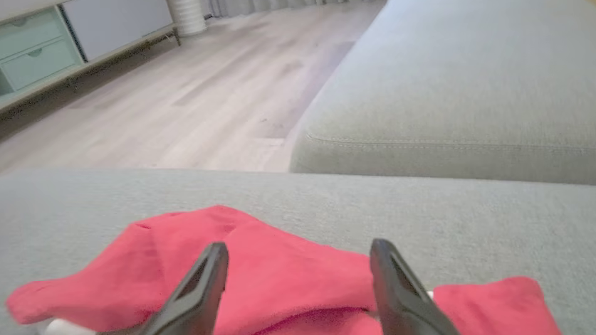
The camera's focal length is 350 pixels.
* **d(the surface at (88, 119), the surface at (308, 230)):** 187 cm
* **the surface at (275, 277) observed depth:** 15 cm
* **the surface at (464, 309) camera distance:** 16 cm
